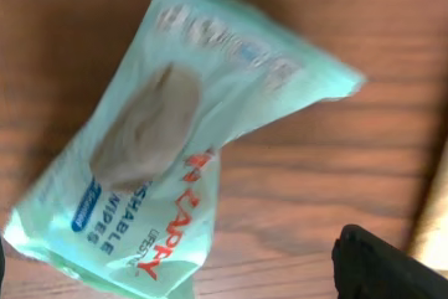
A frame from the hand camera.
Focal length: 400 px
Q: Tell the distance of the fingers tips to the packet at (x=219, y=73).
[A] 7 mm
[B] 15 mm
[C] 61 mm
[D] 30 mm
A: [C] 61 mm
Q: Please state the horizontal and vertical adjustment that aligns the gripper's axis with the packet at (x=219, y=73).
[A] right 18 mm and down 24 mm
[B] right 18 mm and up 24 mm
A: [B] right 18 mm and up 24 mm
